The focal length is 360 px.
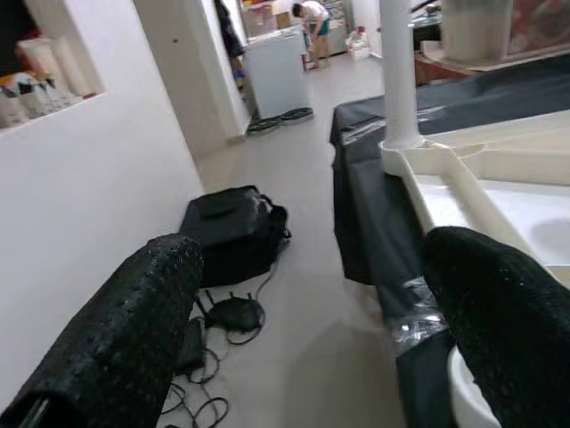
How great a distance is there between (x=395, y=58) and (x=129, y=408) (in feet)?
1.416

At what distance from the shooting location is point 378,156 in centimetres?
52.5

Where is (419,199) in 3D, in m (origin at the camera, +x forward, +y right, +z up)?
(0.359, 0.130, 0.014)

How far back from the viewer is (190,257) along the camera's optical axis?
9.4 cm

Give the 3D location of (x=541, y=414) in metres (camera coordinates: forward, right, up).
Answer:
(0.060, 0.042, -0.033)

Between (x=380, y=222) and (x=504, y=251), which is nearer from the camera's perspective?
(x=504, y=251)

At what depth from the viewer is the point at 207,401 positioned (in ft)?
3.520

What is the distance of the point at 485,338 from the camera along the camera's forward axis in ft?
0.240

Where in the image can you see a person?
(313, 17)

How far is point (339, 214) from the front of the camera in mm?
945

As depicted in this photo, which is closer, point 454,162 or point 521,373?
point 521,373

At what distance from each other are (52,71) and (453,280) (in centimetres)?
140.9

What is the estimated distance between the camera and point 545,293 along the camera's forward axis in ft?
0.209

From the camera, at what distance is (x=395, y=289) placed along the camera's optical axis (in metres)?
0.292

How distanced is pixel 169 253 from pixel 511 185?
15.11 inches

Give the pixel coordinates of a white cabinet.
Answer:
(275,67)

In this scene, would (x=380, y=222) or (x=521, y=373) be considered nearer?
(x=521, y=373)

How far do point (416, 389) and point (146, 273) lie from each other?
0.201m

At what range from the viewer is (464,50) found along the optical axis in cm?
91.1
